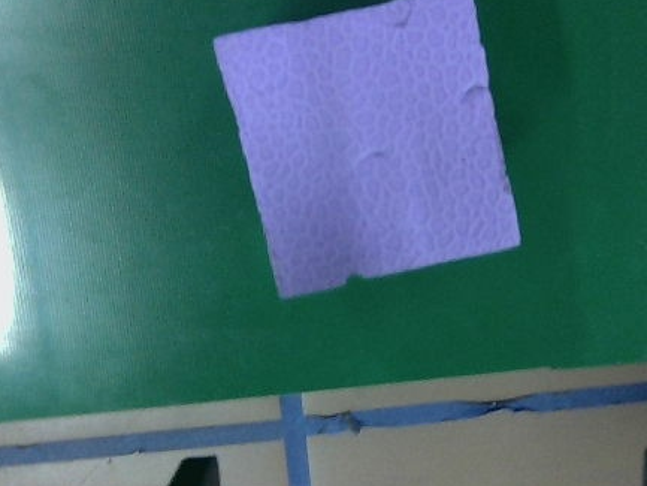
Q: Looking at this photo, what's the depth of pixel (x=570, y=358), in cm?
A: 23.1 centimetres
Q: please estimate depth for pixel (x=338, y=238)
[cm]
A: 18.6 centimetres
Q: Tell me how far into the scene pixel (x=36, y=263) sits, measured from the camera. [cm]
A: 22.8 centimetres
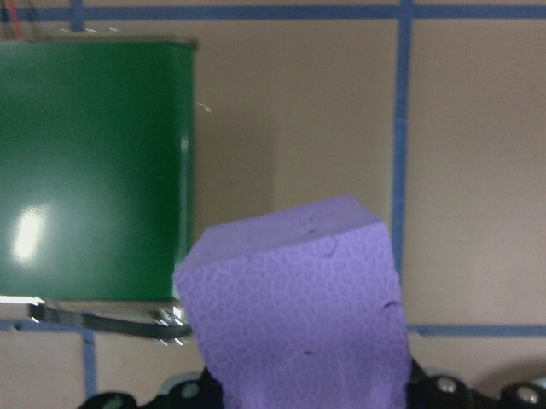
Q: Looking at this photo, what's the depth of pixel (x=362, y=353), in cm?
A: 11.5 centimetres
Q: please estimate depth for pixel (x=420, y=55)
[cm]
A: 28.4 centimetres
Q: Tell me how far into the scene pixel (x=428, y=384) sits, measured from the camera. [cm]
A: 11.0 centimetres
